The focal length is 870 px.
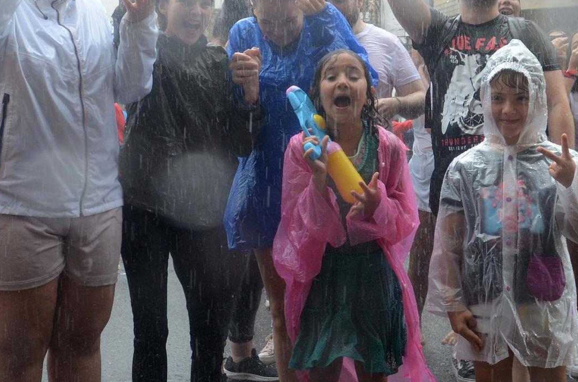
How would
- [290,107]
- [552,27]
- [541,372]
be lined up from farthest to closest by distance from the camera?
1. [552,27]
2. [290,107]
3. [541,372]

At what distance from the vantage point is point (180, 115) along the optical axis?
134 inches

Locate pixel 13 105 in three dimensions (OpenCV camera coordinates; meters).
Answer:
(-0.88, -0.28, 2.83)

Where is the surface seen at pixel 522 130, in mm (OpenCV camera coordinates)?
(803, -208, 2952)

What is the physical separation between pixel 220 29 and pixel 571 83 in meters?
2.13

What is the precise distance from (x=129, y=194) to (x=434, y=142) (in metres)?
1.39

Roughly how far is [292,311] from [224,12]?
100 inches

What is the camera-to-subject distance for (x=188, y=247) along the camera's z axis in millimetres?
3430

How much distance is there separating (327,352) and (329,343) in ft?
0.10

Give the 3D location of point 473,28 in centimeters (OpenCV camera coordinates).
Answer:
(81, -71, 376)

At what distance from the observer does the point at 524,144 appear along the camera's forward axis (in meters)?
2.95

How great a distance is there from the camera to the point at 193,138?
341cm

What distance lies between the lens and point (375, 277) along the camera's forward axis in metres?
3.13

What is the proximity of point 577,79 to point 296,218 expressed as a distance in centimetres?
256

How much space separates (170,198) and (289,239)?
1.63 feet

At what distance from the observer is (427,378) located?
329 cm

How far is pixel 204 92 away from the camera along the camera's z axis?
3.41 metres

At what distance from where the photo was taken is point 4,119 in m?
2.82

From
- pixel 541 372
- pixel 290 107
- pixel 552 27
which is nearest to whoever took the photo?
pixel 541 372

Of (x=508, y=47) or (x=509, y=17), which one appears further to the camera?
(x=509, y=17)

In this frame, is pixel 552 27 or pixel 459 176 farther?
pixel 552 27

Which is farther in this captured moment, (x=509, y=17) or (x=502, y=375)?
(x=509, y=17)

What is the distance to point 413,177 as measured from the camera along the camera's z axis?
5.26m
